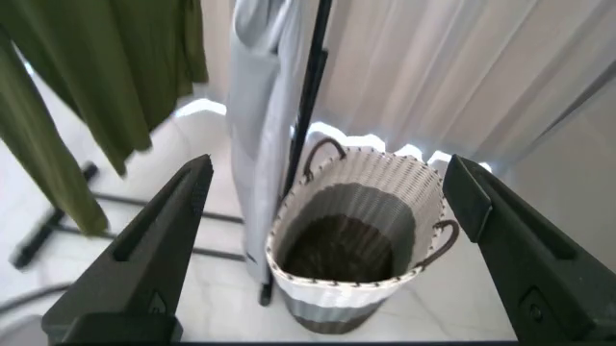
**Of the surface at <220, 97> and the surface at <499, 38>, is the latter farther from the camera?
(a) Yes
(b) No**
(b)

**Does the surface at <373, 111> sit beyond the 3 meters mark from the camera?
(a) Yes
(b) No**
(b)

**Need to know how much deeper the surface at <506, 122> is than the surface at <157, 40>.
(a) 2.55 meters
(b) 1.37 meters
(c) 0.73 meters**
(c)

**How far is the surface at <203, 258> from me, looking through this camera?
(a) 1.01 meters
(b) 0.47 meters
(c) 0.69 meters**
(a)

**What's the camera depth reading for the surface at <360, 116>?
(a) 0.16 meters
(b) 0.34 meters
(c) 1.47 meters
(d) 0.71 meters**
(c)

**need distance the surface at <506, 122> to the surface at <157, 40>
(a) 0.94 meters
(b) 1.45 meters
(c) 0.60 meters**
(b)

**Now find how far the surface at <499, 38> is from the surface at <360, 116>.
(a) 0.07 meters
(b) 0.61 meters
(c) 0.29 meters
(d) 0.14 meters**
(b)

